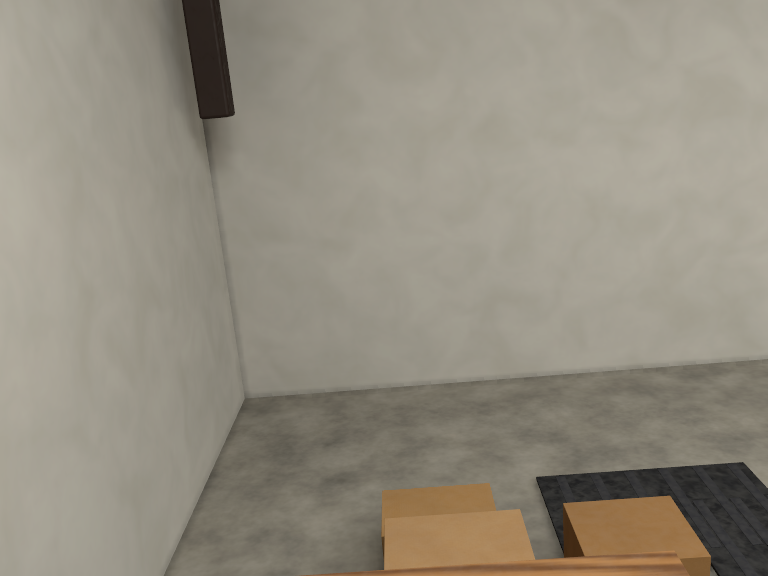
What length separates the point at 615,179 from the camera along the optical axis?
4723 mm

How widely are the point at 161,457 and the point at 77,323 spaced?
1.021m

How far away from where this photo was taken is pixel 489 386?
502.6 cm

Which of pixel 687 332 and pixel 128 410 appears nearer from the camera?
pixel 128 410

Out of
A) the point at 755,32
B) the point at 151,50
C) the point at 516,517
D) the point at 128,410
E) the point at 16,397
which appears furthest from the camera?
the point at 755,32

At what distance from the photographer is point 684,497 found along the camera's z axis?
3.524 meters

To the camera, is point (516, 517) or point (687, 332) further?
point (687, 332)

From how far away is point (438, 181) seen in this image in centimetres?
473.7

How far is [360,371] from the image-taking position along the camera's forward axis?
5121 millimetres

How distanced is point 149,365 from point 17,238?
1189 millimetres

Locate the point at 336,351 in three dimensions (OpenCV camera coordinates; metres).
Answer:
(-0.339, 0.453, 5.080)

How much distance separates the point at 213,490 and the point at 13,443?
1952mm

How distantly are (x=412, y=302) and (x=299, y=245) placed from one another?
876mm

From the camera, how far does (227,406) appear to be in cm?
469.6

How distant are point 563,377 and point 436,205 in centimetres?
153.3

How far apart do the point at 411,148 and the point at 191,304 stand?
1737 millimetres

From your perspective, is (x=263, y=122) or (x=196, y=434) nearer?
(x=196, y=434)

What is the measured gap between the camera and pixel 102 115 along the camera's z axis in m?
3.052

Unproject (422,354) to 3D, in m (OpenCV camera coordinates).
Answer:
(0.275, 0.474, 5.081)

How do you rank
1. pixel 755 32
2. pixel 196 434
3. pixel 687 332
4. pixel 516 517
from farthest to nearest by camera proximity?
pixel 687 332, pixel 755 32, pixel 196 434, pixel 516 517

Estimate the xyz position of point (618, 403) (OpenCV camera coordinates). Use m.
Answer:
(1.517, 0.747, 4.608)

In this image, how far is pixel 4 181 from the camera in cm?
225.1

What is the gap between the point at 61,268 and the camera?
2.579 m
